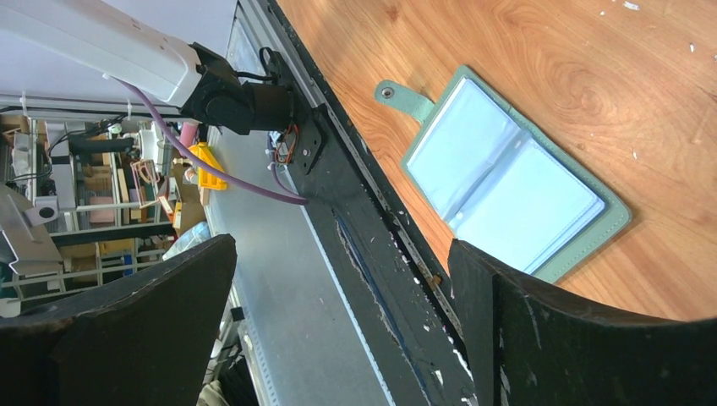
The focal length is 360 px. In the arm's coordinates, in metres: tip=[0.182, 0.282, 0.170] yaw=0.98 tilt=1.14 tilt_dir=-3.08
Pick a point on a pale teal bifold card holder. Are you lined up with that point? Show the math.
Pale teal bifold card holder: at (507, 181)
Going straight down, the gripper lands at: (530, 217)
Offset right in the image ~ -0.016 m
Offset up in the image ~ 0.024 m
Image right, in the arm's axes = (cos(yaw), sin(yaw)) = (cos(0.98), sin(0.98)) = (0.557, 0.830)
Image up, in the arm's axes = (-sin(yaw), cos(yaw)) = (-0.830, 0.557)
Move = offset right * image right + offset up * image up = -0.016 * (0.557, 0.830) + 0.024 * (-0.830, 0.557) = (-0.029, 0.000) m
New position = tip + move = (0.182, 0.282) + (-0.029, 0.000) = (0.153, 0.282) m
Length of the move = sqrt((-0.029)**2 + 0.000**2) = 0.029 m
Lined up (within 0.02 m)? 0.029 >= 0.02, so no
